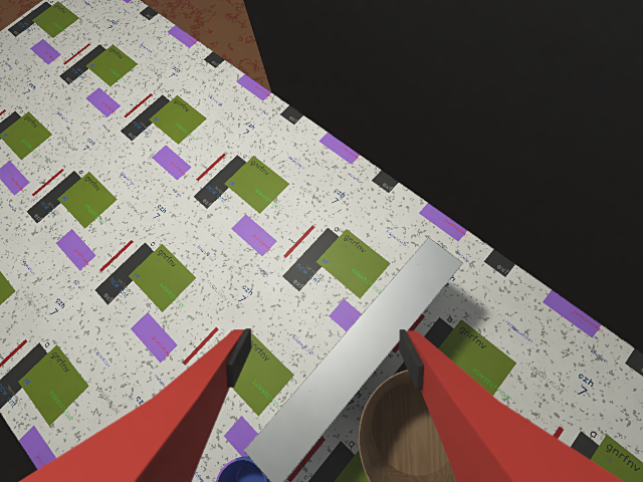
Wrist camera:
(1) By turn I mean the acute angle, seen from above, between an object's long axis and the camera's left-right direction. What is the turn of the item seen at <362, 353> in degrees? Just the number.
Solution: 48
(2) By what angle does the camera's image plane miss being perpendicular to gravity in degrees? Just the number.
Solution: 20
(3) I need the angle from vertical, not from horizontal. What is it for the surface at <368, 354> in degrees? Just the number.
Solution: 90
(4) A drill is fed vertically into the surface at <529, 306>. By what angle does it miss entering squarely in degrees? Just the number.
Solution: 0
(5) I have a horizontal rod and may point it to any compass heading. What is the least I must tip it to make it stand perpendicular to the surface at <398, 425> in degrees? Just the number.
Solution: 90
